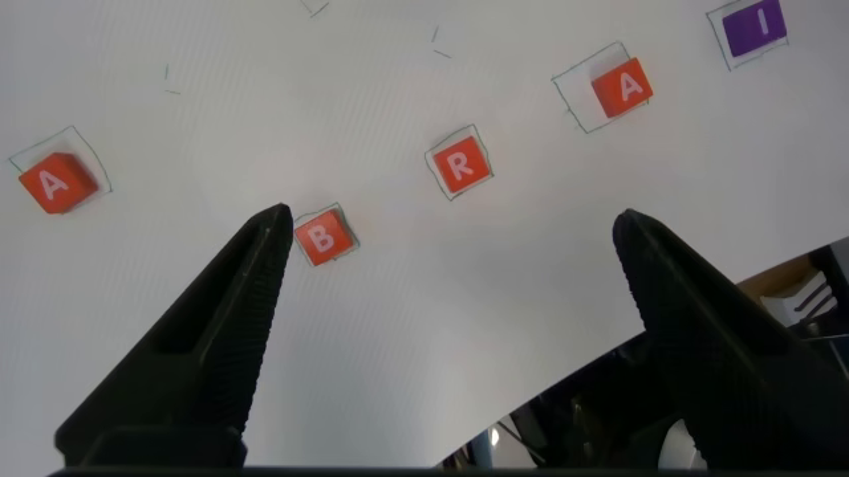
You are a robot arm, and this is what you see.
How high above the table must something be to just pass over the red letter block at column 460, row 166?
1.6 centimeters
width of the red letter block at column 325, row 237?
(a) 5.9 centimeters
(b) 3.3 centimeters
(b)
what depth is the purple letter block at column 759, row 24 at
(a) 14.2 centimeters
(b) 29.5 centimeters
(b)
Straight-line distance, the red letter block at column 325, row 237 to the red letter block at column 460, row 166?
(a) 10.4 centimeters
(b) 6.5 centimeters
(a)
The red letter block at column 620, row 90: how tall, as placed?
1.5 centimeters
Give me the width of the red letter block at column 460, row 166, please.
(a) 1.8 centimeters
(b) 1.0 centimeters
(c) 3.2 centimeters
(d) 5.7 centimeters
(c)
